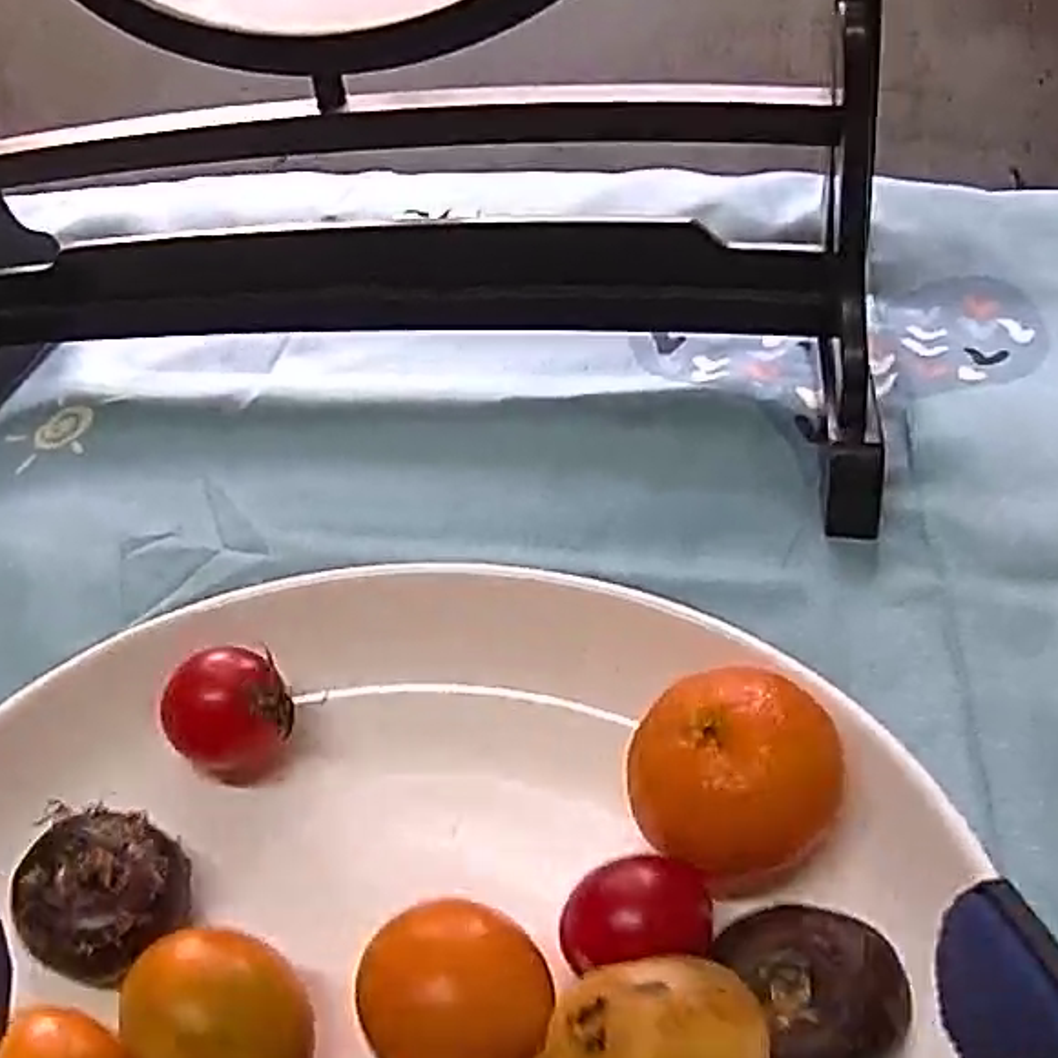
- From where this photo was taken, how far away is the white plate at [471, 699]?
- 27.6 centimeters.
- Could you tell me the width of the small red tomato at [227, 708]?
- 3.3 centimeters.
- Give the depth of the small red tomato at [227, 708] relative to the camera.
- 25.9 centimeters.
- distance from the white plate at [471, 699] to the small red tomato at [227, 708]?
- 6.0 centimeters.
